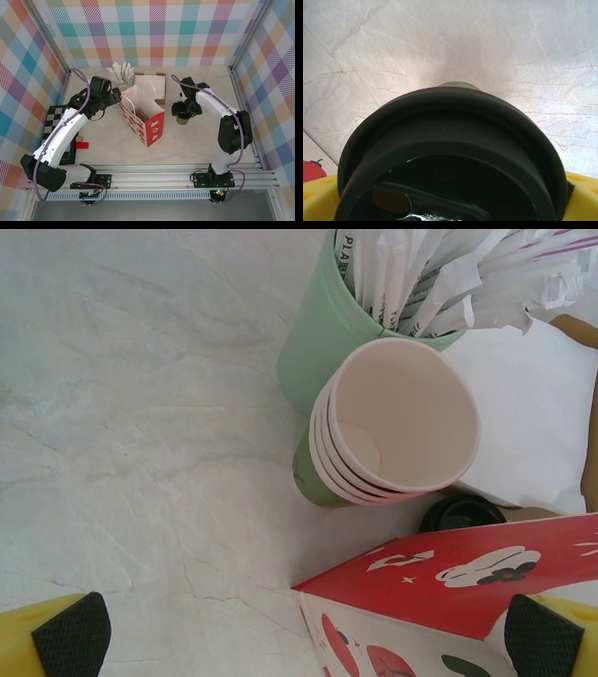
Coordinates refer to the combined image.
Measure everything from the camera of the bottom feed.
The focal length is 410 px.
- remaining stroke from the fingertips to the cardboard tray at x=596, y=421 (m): 0.306
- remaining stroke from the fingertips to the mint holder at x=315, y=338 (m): 0.223
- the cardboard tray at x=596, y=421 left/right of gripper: right
